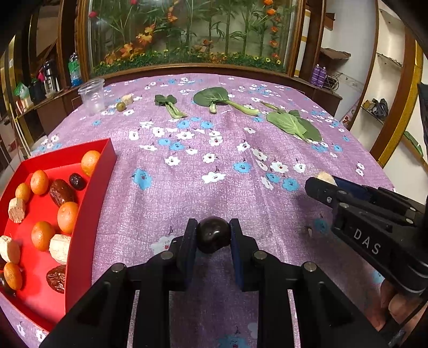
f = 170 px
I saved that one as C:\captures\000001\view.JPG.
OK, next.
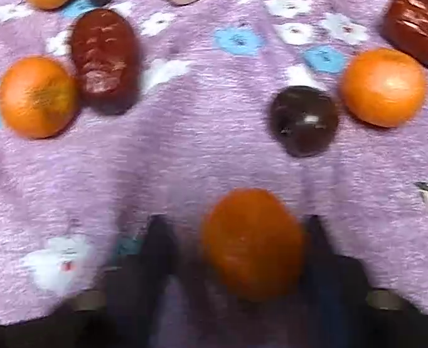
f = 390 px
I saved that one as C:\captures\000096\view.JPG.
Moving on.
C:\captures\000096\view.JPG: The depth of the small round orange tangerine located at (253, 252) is 10.4 centimeters.
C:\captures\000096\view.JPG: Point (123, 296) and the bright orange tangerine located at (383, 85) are 11.8 centimeters apart.
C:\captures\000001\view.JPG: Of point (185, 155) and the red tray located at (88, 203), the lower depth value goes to the red tray located at (88, 203).
